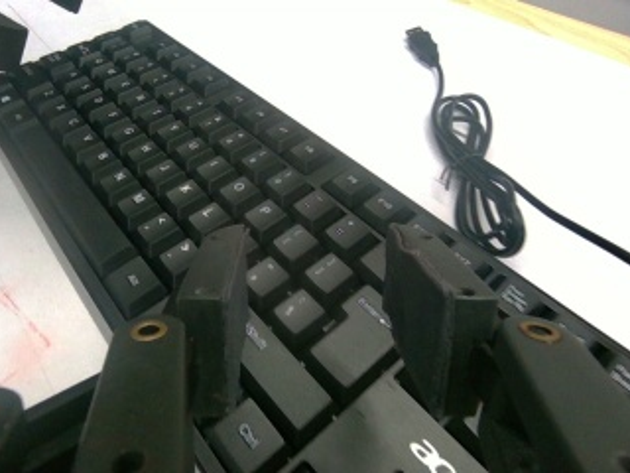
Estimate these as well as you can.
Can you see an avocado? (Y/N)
N
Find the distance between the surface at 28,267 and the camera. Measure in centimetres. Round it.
18 cm
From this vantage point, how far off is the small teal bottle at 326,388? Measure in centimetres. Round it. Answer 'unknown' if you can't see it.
unknown
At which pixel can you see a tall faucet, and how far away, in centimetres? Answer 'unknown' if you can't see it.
unknown
